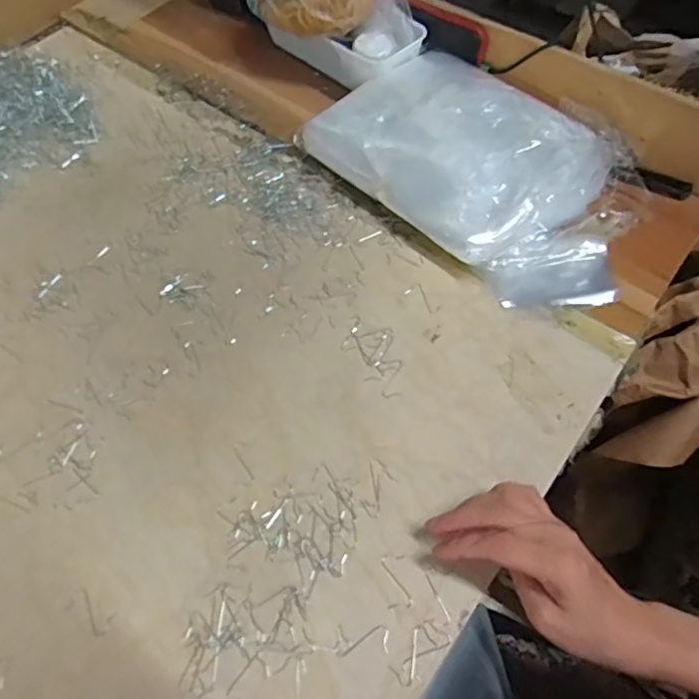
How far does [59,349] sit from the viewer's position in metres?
0.496

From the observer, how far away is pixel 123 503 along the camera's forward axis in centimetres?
43.2

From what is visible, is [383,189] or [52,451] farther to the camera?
[383,189]

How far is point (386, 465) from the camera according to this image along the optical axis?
443 mm

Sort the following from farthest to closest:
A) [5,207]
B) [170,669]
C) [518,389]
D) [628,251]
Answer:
1. [5,207]
2. [628,251]
3. [518,389]
4. [170,669]

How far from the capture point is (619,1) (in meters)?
1.700

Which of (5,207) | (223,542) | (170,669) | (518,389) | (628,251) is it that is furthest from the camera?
(5,207)

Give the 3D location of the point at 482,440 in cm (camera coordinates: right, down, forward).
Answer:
(10.4, 7.0, 45.1)

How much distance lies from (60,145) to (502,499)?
56.9 cm

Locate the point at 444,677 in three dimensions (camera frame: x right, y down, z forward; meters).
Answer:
(0.063, 0.213, 0.390)

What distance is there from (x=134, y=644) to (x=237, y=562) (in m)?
0.078

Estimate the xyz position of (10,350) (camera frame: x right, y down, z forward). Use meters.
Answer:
(-0.289, 0.000, 0.497)

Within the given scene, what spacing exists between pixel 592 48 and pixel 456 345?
818mm

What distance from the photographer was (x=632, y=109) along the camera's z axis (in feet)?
1.797

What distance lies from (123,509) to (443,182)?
380 millimetres

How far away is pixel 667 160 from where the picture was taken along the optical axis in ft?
1.844

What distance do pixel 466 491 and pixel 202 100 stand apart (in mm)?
518

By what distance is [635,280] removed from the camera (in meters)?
0.521

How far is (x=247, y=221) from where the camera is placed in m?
0.566

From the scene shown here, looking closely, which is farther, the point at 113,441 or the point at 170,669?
the point at 113,441

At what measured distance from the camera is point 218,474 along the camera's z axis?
1.453 ft

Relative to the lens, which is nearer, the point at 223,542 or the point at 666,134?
the point at 223,542

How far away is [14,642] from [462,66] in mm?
624
